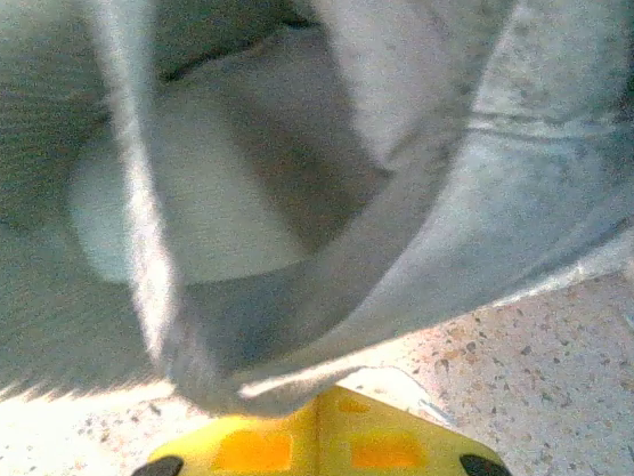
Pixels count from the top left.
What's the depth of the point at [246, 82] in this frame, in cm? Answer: Its depth is about 11.2 cm.
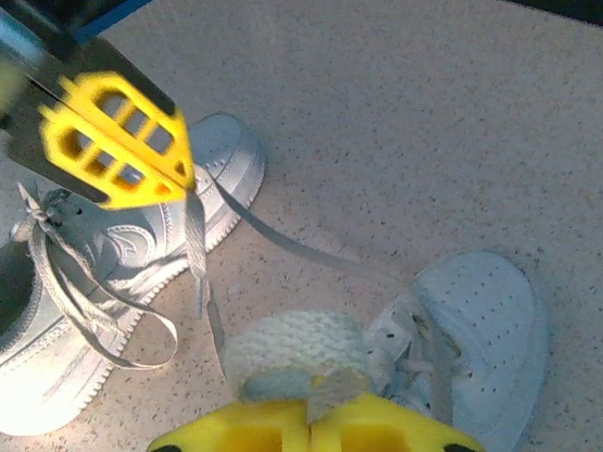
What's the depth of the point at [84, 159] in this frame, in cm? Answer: Its depth is about 15.8 cm.
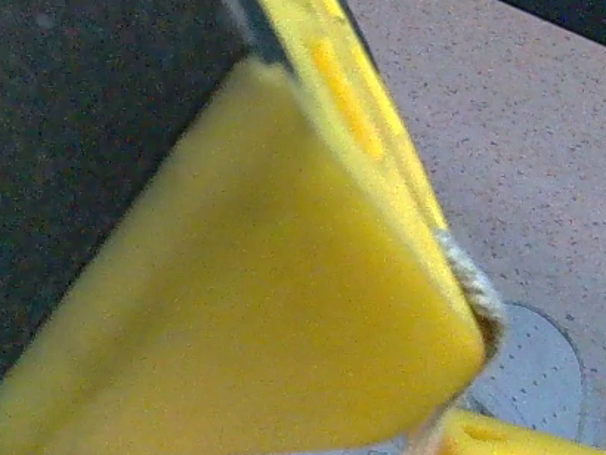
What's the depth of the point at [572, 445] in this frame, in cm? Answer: Its depth is about 7.9 cm.
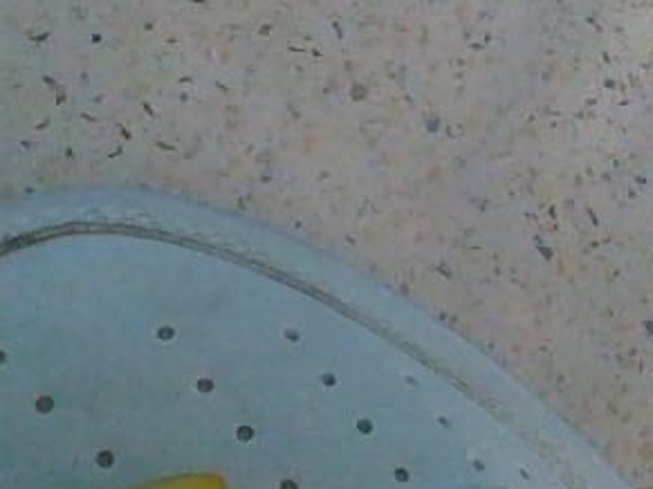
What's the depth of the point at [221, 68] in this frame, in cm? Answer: Its depth is about 17.3 cm.
